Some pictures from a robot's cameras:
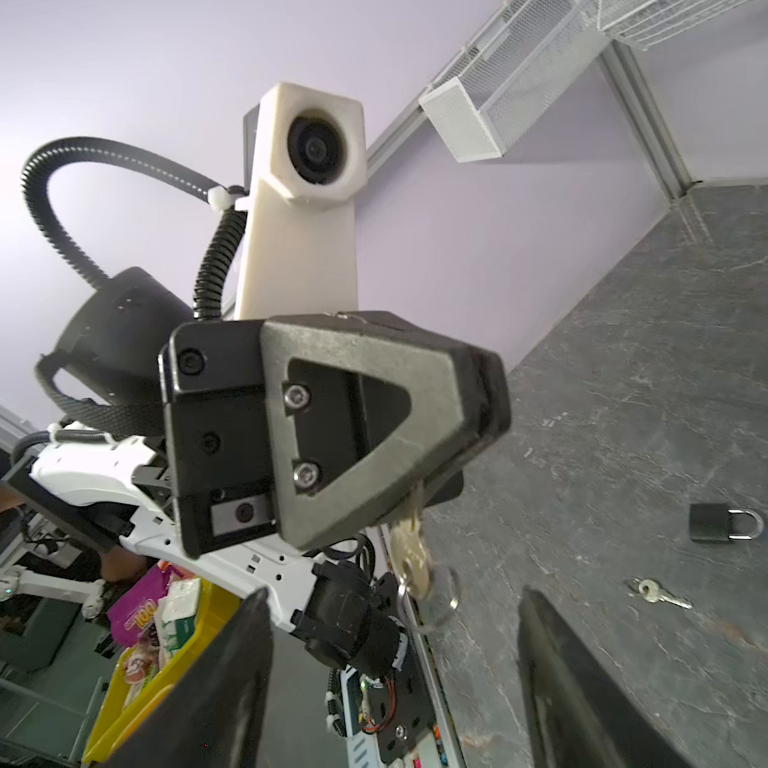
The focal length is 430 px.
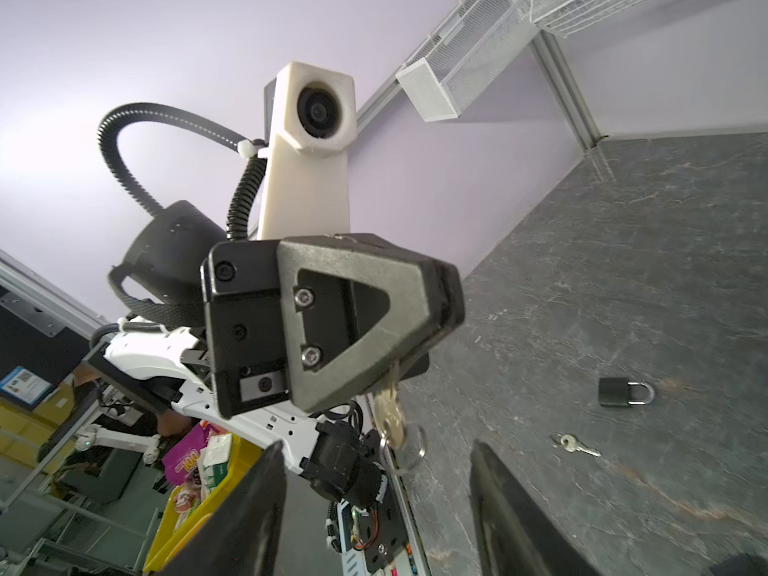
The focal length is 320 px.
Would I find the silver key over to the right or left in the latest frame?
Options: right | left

right

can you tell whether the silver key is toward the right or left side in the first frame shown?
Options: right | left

right

